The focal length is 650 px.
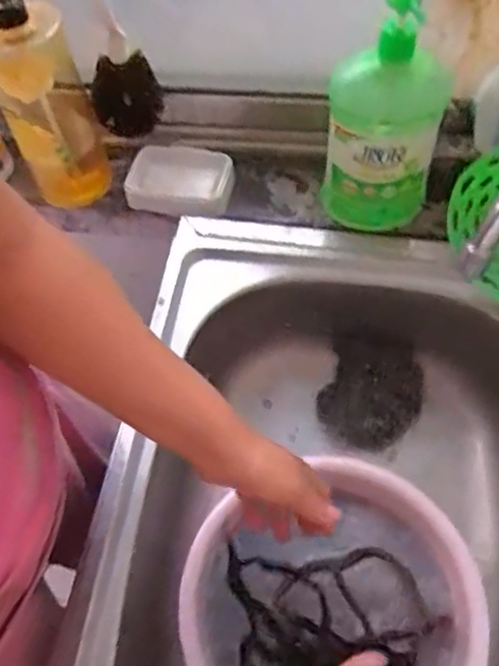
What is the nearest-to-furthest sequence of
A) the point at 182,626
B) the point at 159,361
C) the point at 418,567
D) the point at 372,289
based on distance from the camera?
the point at 159,361, the point at 182,626, the point at 418,567, the point at 372,289

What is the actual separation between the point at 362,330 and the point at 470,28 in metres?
0.333

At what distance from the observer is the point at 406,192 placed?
701mm

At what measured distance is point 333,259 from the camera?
719 mm

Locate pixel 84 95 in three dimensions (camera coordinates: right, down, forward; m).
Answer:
(-0.195, -0.281, 0.755)

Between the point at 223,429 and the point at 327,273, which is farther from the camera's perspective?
the point at 327,273

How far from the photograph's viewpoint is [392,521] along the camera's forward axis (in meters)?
0.652

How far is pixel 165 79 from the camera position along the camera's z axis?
75.6cm

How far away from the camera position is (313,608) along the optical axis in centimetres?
59.5

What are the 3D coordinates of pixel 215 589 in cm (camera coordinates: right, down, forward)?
(-3.1, 23.5, 59.7)

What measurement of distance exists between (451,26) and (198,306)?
1.279 feet

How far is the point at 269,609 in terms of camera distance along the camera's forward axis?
1.965ft

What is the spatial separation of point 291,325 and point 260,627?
1.073ft

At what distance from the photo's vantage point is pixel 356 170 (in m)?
0.688

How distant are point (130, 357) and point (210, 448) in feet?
0.292

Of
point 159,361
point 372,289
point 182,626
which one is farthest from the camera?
point 372,289

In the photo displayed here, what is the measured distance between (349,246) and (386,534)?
30.9 cm

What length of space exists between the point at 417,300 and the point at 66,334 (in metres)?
0.405

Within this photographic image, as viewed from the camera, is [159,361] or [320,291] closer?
[159,361]

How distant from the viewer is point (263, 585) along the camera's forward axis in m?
0.605

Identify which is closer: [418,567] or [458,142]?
[418,567]

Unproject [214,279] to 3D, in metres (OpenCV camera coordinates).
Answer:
(-0.038, -0.059, 0.703)

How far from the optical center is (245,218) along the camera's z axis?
770 millimetres
